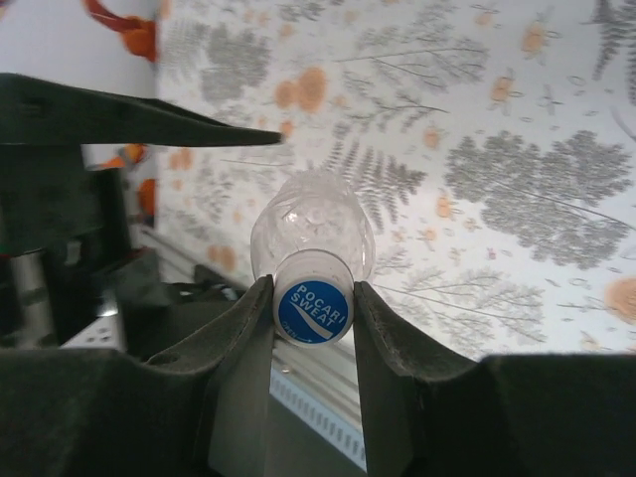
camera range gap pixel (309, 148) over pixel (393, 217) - 6.5 centimetres
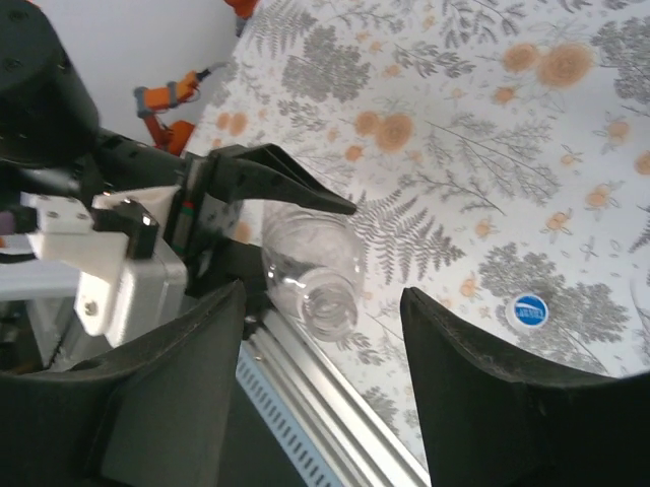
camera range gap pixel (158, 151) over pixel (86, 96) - 3.4 centimetres
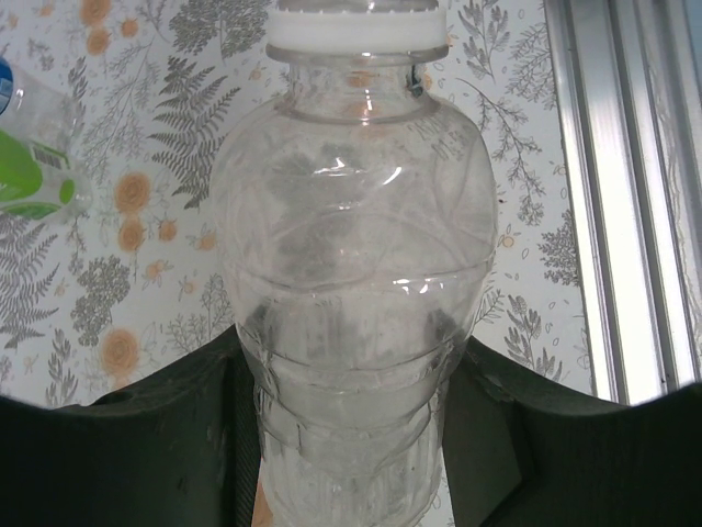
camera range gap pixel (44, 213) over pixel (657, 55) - 8.2 centimetres
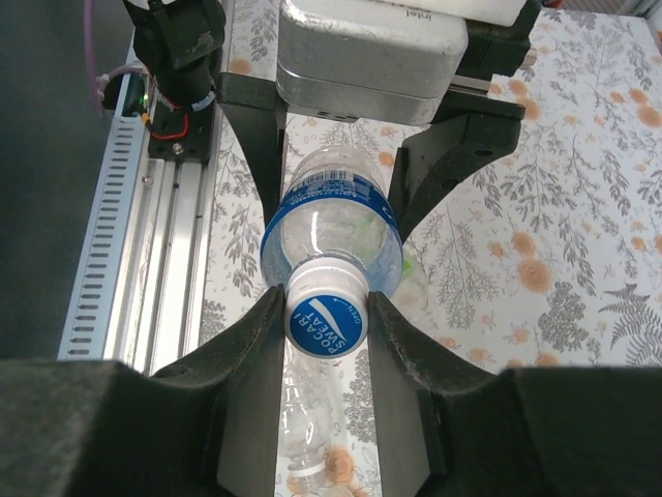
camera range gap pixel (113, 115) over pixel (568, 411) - 46.4 centimetres
